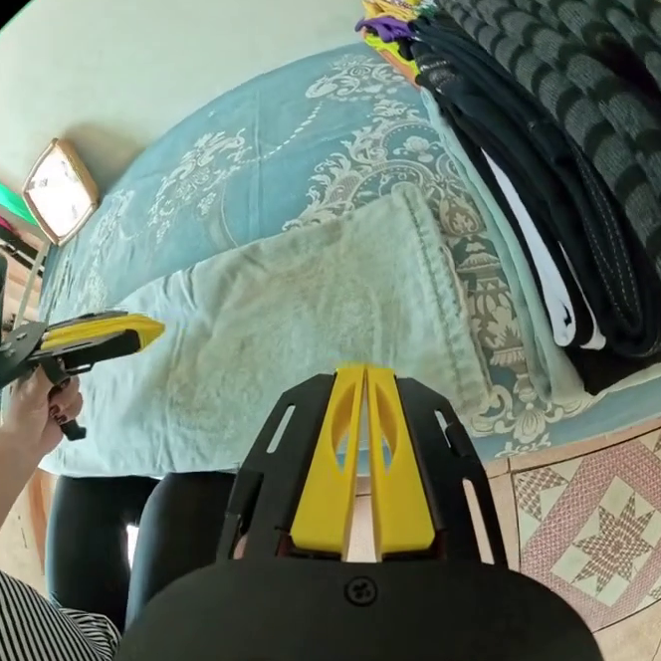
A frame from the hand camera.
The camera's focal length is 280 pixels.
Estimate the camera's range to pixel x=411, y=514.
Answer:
0.056 m.
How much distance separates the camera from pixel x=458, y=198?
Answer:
Close to 0.270 m.
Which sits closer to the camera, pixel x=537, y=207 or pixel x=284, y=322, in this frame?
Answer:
That's pixel x=537, y=207.
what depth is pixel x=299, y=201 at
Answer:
Looks like 0.351 m.
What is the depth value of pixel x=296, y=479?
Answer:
Roughly 0.067 m from the viewpoint.
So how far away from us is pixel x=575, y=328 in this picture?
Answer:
Looks like 0.124 m.
